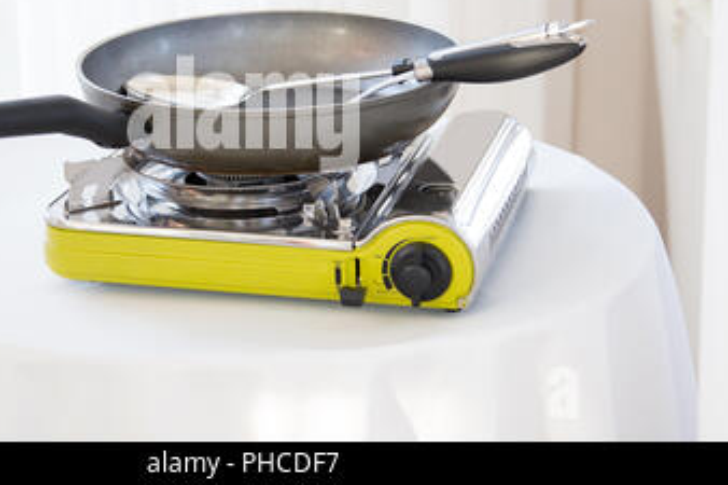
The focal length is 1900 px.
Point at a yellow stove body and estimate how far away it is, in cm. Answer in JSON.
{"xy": [343, 268], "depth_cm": 135.1}
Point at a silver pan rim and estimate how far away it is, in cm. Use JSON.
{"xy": [244, 113], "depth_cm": 132.2}
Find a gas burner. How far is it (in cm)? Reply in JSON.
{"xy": [231, 199], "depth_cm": 141.6}
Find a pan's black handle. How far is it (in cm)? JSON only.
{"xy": [1, 123], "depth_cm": 138.1}
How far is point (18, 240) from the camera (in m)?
1.54
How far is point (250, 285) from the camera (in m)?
1.38
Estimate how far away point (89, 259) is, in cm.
140.4
